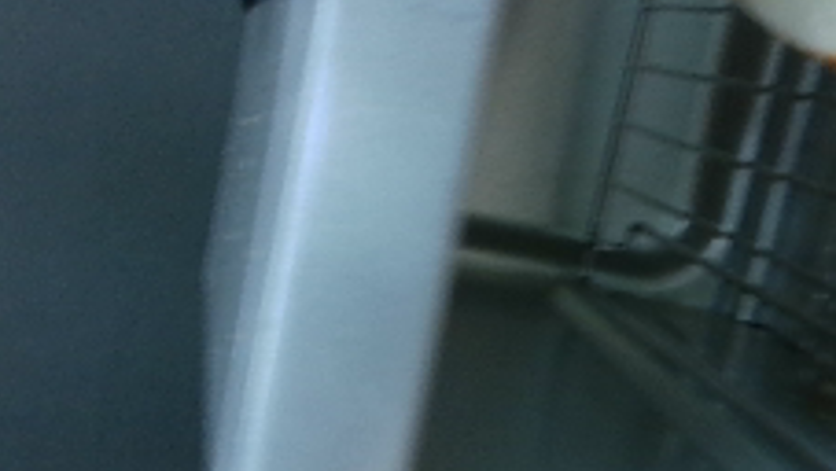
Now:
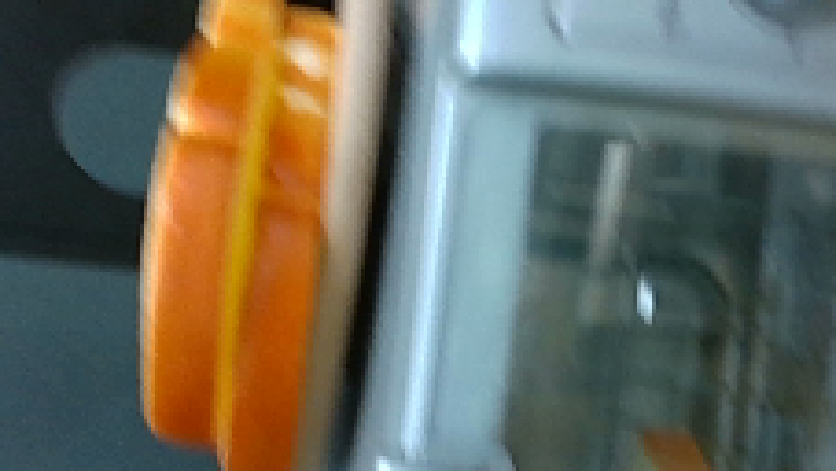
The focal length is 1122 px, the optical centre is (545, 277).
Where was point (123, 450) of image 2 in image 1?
out of view
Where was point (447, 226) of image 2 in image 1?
out of view
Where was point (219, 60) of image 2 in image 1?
out of view
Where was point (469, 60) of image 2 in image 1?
out of view
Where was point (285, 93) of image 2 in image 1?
out of view
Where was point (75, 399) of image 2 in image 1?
out of view
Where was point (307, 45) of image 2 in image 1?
out of view
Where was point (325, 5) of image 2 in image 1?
out of view
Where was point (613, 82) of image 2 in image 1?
out of view
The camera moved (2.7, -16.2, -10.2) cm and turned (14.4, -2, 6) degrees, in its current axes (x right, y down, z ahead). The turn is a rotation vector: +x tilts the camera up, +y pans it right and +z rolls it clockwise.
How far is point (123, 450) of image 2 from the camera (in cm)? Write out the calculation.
Same point in image 1: out of view, so can't triangulate
Estimated depth ≈ 57.2 cm
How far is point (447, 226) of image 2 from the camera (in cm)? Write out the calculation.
Same point in image 1: out of view, so can't triangulate
Estimated depth ≈ 26.0 cm
